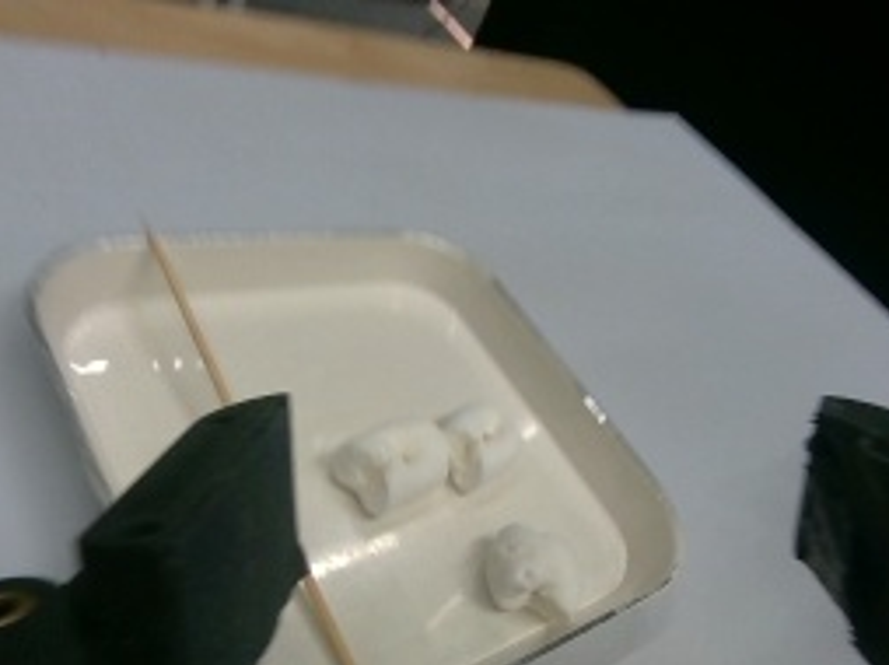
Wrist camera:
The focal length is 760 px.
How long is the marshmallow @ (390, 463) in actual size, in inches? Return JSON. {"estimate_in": 1.3}
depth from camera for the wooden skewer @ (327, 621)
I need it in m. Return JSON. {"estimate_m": 0.179}
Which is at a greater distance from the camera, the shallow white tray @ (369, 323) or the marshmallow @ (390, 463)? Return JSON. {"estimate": "shallow white tray"}
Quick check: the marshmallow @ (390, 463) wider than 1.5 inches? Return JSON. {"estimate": false}
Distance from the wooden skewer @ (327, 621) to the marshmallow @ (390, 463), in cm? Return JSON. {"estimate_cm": 4.4}
